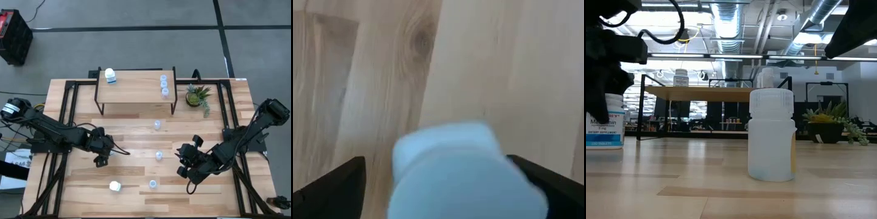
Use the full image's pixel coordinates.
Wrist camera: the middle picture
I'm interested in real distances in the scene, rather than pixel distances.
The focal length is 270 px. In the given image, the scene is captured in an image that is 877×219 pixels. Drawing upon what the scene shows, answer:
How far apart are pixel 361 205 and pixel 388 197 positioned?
0.185 ft

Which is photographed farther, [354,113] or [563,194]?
[354,113]

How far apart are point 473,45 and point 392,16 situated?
0.049 meters

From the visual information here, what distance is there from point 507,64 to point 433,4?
55 mm

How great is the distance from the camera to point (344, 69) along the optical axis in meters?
0.150

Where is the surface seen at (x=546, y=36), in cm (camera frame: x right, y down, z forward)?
(6.1, -4.1, 16.1)

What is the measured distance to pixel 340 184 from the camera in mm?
75

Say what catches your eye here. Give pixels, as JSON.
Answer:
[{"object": "white medicine bottle", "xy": [461, 197]}]

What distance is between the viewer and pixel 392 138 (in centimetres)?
15.1

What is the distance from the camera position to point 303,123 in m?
0.146

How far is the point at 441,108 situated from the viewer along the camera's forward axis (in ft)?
0.505

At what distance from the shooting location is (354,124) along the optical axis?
14.9 cm

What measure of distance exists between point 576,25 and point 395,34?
0.338 ft

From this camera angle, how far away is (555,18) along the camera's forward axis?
0.530ft

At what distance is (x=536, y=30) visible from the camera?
6.31 inches

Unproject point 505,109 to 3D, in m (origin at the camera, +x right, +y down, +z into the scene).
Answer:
(0.038, 0.000, 0.157)

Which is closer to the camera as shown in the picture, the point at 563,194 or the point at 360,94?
the point at 563,194
